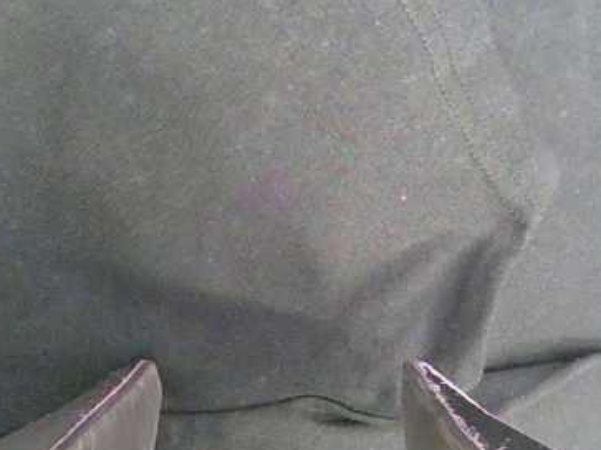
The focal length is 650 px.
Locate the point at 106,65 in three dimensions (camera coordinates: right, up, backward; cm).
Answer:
(-3.8, 3.1, -12.8)

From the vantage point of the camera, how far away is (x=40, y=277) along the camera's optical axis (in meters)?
0.131

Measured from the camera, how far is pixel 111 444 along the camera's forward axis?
11.1cm

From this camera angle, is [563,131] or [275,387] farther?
[563,131]

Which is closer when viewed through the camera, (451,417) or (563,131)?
(451,417)

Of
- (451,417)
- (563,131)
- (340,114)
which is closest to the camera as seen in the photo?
(451,417)

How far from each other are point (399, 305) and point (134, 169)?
86 millimetres

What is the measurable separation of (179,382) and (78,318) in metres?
0.030

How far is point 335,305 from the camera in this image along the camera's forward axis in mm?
171

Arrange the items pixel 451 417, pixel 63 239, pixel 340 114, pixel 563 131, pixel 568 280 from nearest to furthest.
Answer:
pixel 451 417 → pixel 63 239 → pixel 340 114 → pixel 563 131 → pixel 568 280

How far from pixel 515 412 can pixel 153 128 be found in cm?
16.2

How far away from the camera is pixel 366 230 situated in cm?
17.0

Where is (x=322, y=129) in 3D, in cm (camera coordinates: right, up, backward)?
(0.5, 2.3, -15.6)

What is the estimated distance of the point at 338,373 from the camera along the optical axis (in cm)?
17.8

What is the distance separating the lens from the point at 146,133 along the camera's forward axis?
135 millimetres

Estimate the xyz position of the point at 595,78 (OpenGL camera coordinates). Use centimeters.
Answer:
(9.1, 4.5, -20.1)

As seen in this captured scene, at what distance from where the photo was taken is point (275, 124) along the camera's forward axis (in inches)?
5.89

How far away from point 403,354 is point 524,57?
0.301ft

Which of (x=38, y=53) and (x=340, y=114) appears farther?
(x=340, y=114)

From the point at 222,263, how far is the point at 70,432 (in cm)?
6.1

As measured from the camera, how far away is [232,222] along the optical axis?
150 mm

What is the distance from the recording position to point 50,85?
124mm

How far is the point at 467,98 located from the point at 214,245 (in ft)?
0.264
